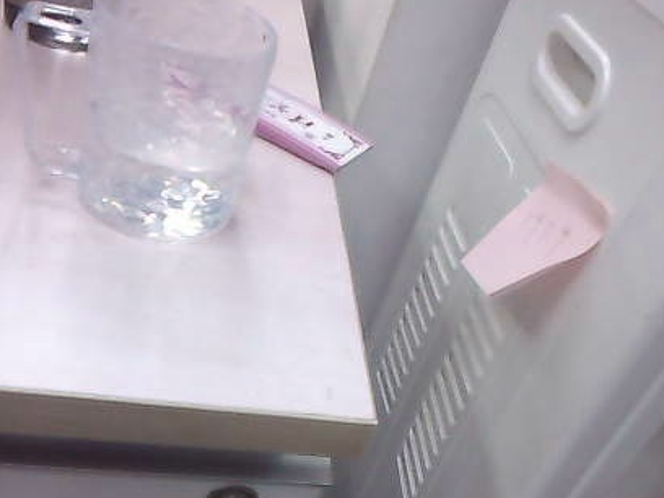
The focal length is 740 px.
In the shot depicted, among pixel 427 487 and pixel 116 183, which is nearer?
pixel 116 183

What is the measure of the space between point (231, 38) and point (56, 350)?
16.6cm

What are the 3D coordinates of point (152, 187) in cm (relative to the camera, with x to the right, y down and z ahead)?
(-8.2, -2.8, 35.1)

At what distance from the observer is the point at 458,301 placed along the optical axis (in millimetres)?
494

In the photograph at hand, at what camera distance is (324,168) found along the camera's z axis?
46.9 cm

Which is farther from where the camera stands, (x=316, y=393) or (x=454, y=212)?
(x=454, y=212)

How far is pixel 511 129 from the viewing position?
0.458 metres

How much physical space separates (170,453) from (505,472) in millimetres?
184

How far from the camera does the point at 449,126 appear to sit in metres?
0.564

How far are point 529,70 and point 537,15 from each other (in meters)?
0.034

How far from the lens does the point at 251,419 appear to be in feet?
0.988

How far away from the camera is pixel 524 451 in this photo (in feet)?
1.248

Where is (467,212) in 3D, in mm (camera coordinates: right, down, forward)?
(94, -25, 504)

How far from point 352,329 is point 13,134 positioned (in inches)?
8.13

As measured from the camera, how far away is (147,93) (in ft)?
1.060

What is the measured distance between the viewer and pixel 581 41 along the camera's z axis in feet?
1.280

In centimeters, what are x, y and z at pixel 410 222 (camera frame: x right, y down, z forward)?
(6.6, -2.3, 61.3)

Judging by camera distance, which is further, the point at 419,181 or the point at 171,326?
the point at 419,181

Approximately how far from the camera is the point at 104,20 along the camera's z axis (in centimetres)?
31.1

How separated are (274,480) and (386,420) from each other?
10.53 inches

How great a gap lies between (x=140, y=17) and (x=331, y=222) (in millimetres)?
143
